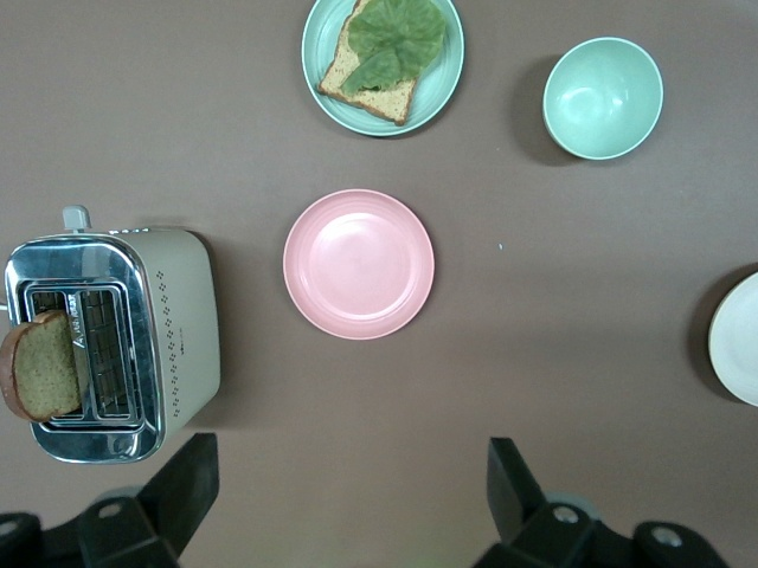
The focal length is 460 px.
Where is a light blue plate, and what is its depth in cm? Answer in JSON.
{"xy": [451, 65], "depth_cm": 56.3}
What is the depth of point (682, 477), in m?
0.647
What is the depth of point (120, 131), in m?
0.611
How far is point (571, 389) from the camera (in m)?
0.636
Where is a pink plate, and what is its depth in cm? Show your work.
Position in the image: (359, 257)
Edge pixels: (283, 264), (434, 264)
Span in the image = 434 − 283 = 151 px
Real span ≈ 20.0 cm
Depth = focal length × real span ÷ span in the image = 460 × 20.0 ÷ 151 = 60.9 cm
